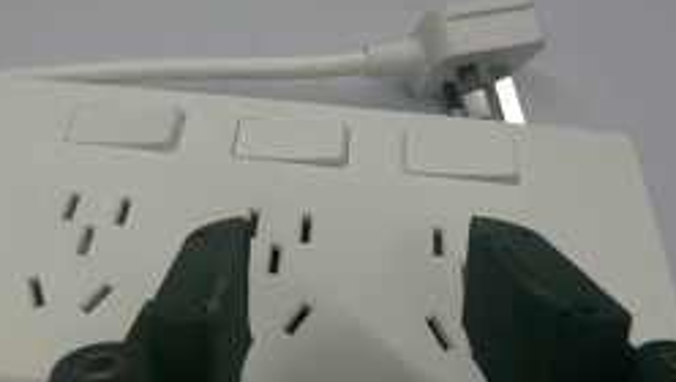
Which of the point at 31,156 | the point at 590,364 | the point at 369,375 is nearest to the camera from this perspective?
the point at 590,364

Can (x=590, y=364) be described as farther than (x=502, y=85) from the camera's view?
No

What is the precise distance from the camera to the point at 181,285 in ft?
0.24

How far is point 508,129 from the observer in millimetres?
164

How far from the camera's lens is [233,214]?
14.0cm

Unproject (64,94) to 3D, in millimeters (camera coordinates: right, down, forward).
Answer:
(-75, -27, 160)

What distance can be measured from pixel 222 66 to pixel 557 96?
11.4 cm

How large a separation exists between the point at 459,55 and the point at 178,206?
0.09 m

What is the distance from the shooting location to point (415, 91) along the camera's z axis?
0.20 metres

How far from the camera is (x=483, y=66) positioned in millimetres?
189

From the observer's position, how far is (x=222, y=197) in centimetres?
14.3

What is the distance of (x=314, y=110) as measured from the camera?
164mm

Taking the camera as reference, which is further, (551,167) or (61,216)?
(551,167)

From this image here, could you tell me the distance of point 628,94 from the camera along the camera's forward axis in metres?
0.21

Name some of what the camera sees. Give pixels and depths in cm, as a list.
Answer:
- power strip [156, 241]: 13.4 cm
- plug [475, 45]: 17.5 cm

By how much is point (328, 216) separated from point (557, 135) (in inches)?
2.70

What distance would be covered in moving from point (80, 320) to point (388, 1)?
16.9 centimetres

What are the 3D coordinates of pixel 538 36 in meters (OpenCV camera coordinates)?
(0.058, -0.045, 0.180)
